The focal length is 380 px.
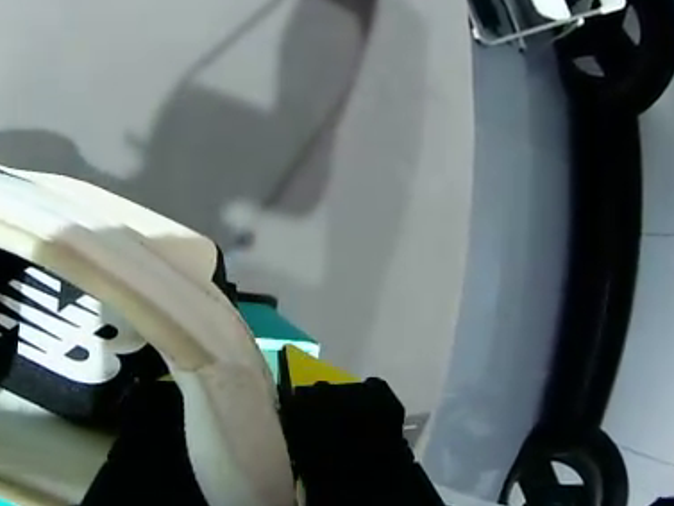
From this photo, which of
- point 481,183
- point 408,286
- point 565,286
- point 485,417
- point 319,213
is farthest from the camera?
point 565,286

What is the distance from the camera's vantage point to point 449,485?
1.654 metres

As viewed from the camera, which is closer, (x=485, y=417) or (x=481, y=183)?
(x=481, y=183)

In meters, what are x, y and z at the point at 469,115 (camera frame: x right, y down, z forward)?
(0.207, -0.200, 0.524)

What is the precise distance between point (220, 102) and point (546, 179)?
1.871 metres

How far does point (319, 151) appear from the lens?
42.4 cm

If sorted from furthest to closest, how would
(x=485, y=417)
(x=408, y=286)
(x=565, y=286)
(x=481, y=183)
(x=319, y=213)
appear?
(x=565, y=286)
(x=485, y=417)
(x=481, y=183)
(x=408, y=286)
(x=319, y=213)

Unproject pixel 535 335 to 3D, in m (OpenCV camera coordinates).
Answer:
(1.063, 0.456, 1.789)

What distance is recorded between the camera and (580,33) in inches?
66.82

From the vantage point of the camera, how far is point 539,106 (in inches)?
68.47

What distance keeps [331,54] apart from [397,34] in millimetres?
118

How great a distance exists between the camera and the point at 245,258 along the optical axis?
1.303 feet

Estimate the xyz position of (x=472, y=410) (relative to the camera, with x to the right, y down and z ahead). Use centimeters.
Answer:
(67.3, 76.3, 164.0)

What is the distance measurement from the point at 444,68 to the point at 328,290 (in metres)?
0.362

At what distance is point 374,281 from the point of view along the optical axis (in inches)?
18.37

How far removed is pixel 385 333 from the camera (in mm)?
480

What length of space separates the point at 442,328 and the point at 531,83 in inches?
71.42

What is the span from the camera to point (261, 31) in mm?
384

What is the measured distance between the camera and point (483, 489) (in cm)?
179.4

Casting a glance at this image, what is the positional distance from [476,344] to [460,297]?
1205mm

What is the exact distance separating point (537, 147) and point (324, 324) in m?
1.775

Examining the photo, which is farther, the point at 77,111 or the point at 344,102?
the point at 344,102

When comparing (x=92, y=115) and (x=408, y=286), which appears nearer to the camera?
(x=92, y=115)
